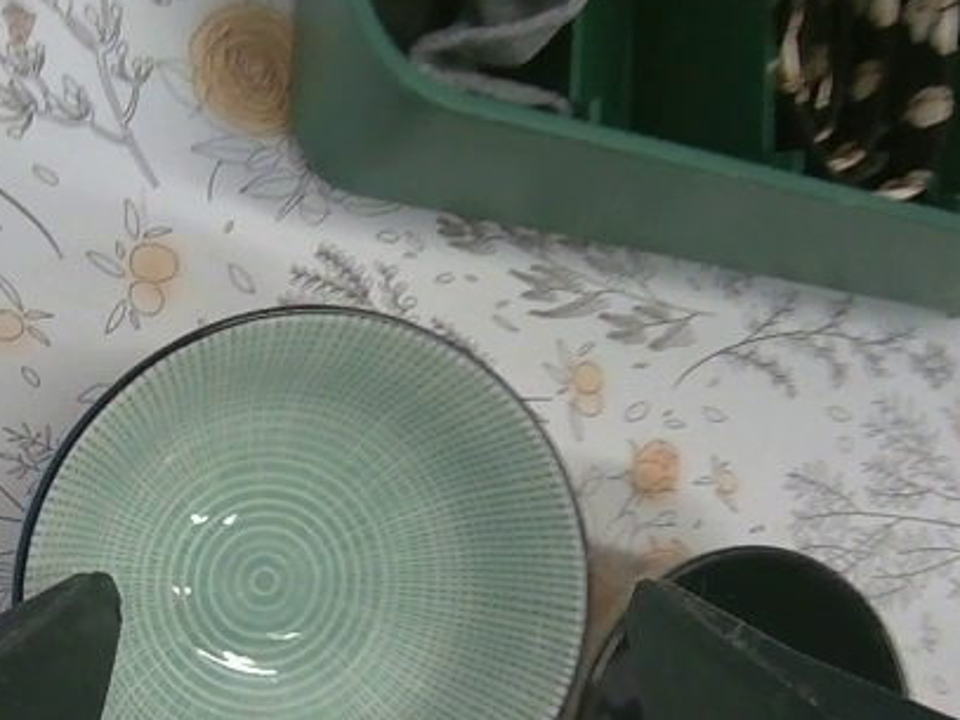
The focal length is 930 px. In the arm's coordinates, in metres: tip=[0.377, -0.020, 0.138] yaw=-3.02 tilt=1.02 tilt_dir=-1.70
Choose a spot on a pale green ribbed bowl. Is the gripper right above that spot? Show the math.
Pale green ribbed bowl: at (329, 513)
Going straight down, the gripper lands at: (258, 592)
Error right in the picture ≈ 0.015 m
Error up in the picture ≈ 0.019 m
Picture right, in the arm's axes = (cos(yaw), sin(yaw)) = (cos(-3.02), sin(-3.02)) = (-0.993, -0.121)
Picture up, in the arm's axes = (-sin(yaw), cos(yaw)) = (0.121, -0.993)
Move = error right × picture right + error up × picture up = 0.015 × (-0.993, -0.121) + 0.019 × (0.121, -0.993) = (-0.013, -0.021) m
Target = tip + move = (0.377, -0.020) + (-0.013, -0.021) = (0.364, -0.041) m
Distance to move = √((-0.013)² + (-0.021)²) = 0.025 m
Lined up (within 0.02 m)? 0.025 ≥ 0.02, so no
